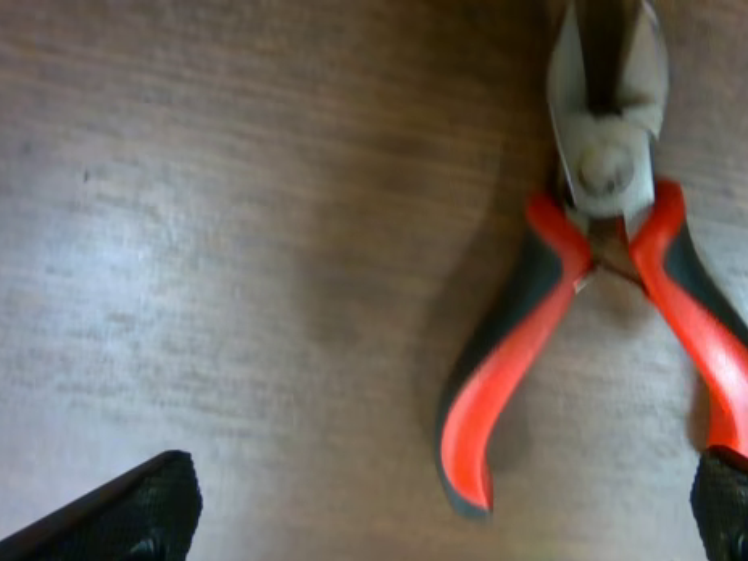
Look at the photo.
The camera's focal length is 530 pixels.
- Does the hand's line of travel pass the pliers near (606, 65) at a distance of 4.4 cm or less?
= no
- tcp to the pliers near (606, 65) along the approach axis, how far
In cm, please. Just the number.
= 1.3
